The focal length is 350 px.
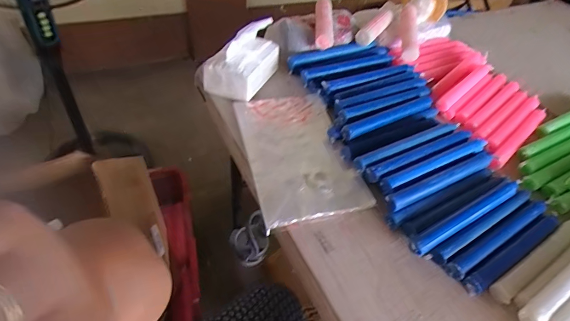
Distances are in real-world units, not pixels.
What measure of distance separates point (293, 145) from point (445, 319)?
0.990ft

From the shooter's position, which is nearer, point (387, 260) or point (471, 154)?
point (387, 260)

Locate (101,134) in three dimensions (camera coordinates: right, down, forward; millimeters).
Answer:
(-746, -104, 1414)

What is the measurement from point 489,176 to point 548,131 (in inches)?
7.67

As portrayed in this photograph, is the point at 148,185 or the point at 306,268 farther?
the point at 148,185

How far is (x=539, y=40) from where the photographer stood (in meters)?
0.91

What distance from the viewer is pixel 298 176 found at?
494mm

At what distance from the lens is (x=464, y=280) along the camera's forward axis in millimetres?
411

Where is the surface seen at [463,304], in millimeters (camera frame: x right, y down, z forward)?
(206, 166, 402)

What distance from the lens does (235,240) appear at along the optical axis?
95.6 centimetres

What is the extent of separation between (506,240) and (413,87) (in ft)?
1.01

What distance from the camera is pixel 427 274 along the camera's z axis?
42.4cm

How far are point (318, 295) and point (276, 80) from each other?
16.09 inches

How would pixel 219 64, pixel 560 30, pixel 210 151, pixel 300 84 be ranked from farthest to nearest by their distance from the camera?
pixel 210 151, pixel 560 30, pixel 300 84, pixel 219 64

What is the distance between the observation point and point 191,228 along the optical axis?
1132 millimetres

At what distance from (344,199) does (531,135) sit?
38.1cm

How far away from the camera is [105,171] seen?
0.69 m

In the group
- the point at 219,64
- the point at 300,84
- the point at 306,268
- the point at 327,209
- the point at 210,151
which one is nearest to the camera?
the point at 306,268

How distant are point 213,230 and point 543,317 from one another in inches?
38.11

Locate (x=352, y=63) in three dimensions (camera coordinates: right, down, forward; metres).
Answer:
(0.134, -0.191, 0.689)

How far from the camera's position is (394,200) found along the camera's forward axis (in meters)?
0.45

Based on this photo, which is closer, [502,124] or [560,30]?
[502,124]

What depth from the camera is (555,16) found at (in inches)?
39.95
